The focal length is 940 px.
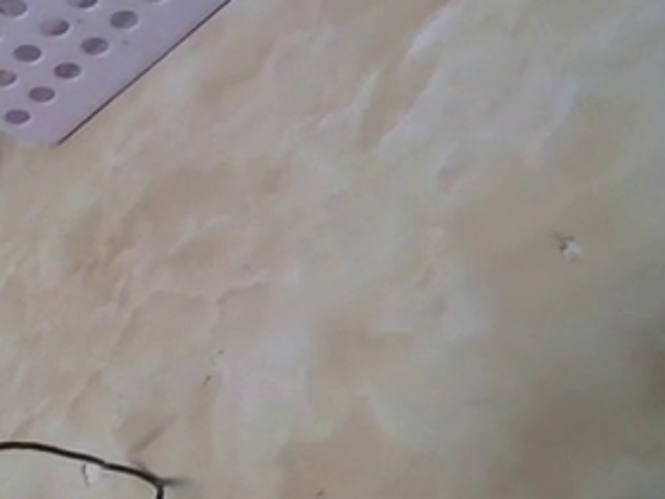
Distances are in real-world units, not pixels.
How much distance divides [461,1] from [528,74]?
0.101 ft

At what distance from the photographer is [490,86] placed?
212 mm

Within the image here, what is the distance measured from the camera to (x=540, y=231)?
0.629 feet

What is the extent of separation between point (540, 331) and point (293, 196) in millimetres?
83

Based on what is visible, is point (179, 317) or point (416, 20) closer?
point (416, 20)

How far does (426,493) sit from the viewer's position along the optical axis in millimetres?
190

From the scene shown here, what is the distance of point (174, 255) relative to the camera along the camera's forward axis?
0.885 feet

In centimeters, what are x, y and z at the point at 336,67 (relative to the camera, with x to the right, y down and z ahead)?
(0.0, -4.7, 24.8)

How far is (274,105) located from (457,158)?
0.220 ft

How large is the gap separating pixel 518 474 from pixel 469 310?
0.117 feet

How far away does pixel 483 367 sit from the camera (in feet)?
0.625

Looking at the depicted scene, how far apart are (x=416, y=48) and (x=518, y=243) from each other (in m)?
0.061

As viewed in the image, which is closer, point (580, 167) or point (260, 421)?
point (580, 167)

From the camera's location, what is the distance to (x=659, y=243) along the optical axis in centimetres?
17.5

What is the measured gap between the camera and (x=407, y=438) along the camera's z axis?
0.197 m

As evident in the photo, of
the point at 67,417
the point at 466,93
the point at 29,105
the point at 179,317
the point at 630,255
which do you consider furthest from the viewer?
the point at 29,105

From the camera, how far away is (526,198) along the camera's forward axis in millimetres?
197

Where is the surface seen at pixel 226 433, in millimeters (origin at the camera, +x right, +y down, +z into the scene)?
(-27, 46, 233)

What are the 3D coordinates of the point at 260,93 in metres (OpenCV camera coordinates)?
(-0.021, -0.044, 0.266)

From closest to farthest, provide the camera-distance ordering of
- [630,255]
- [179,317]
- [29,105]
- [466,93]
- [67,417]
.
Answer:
[630,255] < [466,93] < [179,317] < [67,417] < [29,105]

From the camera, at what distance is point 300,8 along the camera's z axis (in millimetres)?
265

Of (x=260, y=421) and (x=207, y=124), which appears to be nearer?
(x=260, y=421)

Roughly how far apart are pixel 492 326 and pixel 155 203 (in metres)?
0.130
